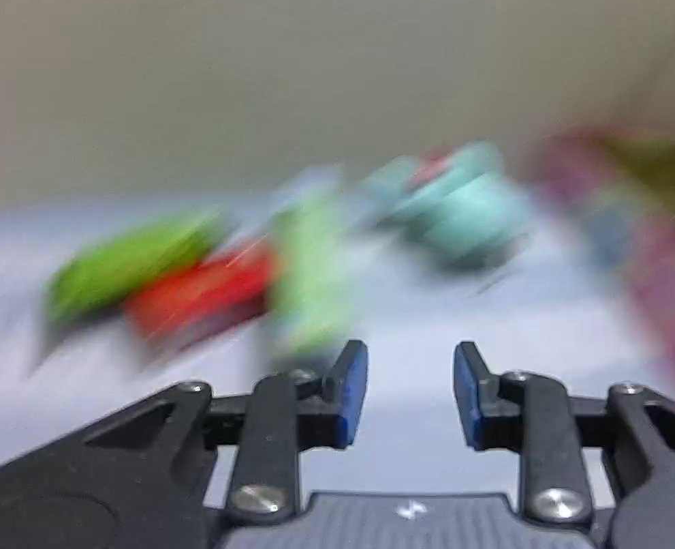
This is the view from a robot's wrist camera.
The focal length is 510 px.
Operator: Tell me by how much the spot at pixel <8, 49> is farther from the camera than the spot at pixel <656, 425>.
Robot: About 9.5 inches.
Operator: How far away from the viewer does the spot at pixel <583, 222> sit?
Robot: About 15.7 inches.
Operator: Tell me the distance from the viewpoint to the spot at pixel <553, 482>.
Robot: About 2.5 inches.
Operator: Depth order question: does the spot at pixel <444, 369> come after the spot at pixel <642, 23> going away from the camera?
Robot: Nope.
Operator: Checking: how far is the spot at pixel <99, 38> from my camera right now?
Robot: About 13.2 inches.
